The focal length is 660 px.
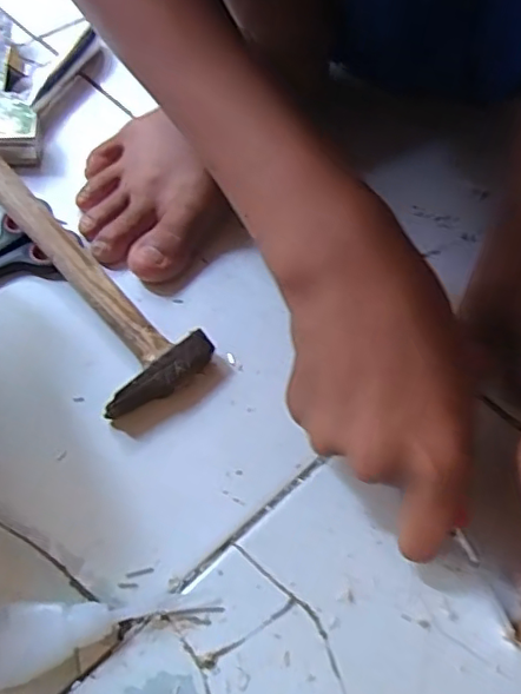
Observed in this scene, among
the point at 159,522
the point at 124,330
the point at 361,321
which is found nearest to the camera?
the point at 361,321

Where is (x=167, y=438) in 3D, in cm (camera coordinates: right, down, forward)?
(-4.8, 4.7, 34.0)

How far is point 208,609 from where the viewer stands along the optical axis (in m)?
0.30

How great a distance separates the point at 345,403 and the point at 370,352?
0.02 metres

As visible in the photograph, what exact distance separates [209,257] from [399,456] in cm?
18.5

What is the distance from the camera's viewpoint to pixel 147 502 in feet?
1.05

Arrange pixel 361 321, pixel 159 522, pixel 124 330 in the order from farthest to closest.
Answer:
pixel 124 330 → pixel 159 522 → pixel 361 321

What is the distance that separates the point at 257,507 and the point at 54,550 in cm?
9.8

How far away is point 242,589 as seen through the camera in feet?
1.01

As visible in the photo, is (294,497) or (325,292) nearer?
(325,292)

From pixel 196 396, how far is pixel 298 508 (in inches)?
3.09

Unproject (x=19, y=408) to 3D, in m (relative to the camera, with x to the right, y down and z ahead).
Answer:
(-0.128, 0.032, 0.341)

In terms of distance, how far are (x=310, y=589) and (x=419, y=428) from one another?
0.09 metres

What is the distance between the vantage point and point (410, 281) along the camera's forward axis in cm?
28.3

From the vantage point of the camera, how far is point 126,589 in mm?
300

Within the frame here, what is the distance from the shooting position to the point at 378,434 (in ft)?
0.93

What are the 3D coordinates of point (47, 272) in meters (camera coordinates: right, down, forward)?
(-0.128, -0.045, 0.386)

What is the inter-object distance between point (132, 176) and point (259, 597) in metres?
0.26

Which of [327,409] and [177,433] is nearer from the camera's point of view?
[327,409]

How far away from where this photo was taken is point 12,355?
0.36 m

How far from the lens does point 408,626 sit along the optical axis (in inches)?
12.09

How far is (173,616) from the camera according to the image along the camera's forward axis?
0.30m

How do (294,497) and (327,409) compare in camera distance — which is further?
(294,497)
